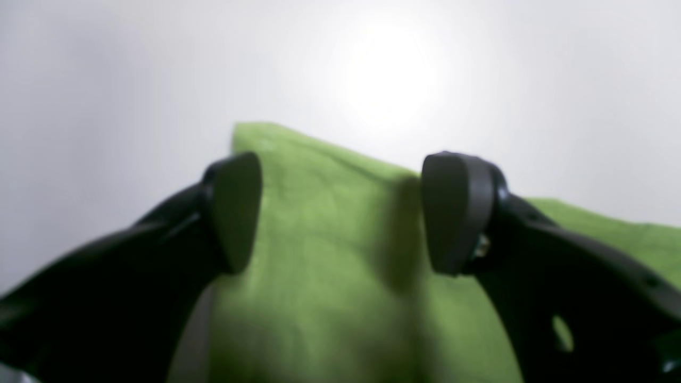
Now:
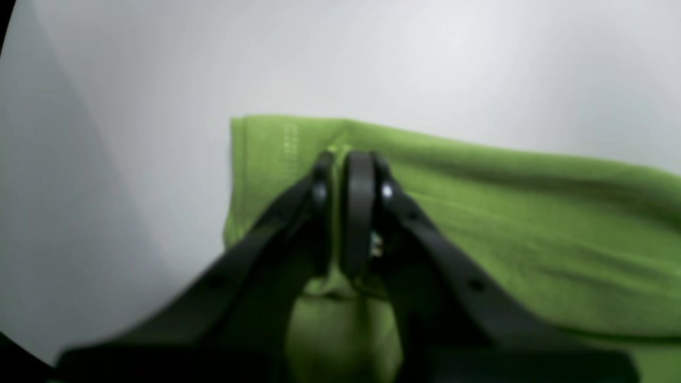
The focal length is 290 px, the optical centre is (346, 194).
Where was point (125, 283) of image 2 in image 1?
out of view
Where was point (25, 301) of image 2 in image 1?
out of view
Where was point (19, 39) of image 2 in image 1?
out of view
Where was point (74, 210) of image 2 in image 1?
out of view
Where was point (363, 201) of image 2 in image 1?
moved
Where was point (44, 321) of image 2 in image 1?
out of view
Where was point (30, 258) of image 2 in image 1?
out of view
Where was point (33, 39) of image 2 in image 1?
out of view
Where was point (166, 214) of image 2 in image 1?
out of view
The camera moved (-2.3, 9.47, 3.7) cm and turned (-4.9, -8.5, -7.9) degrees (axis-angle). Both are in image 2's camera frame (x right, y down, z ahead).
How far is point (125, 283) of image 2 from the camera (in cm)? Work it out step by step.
In image 1: out of view, so can't triangulate
Depth by eye ≈ 13.9 cm
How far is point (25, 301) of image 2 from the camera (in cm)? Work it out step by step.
In image 1: out of view, so can't triangulate
Depth by eye ≈ 14.9 cm
